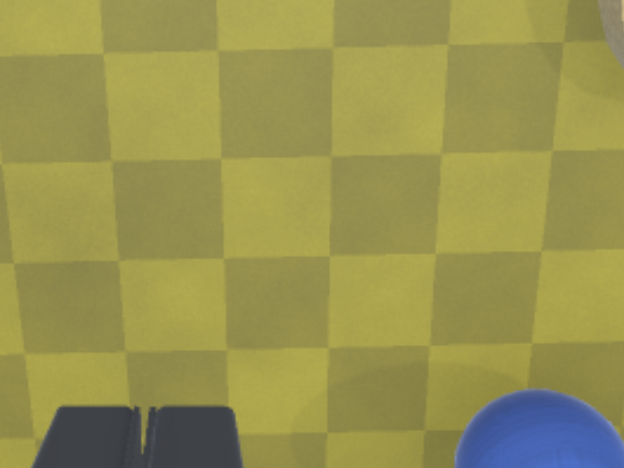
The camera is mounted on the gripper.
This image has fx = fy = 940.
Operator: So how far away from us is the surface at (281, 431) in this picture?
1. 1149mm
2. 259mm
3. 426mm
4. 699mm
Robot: 2
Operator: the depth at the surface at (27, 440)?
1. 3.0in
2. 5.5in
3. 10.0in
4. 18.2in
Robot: 3
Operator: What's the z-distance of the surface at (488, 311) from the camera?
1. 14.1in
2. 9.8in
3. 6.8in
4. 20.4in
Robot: 2
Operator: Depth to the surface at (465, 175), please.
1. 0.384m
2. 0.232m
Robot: 2
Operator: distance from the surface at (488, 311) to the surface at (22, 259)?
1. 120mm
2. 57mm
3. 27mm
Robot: 1
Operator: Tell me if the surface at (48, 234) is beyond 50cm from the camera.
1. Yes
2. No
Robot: 2
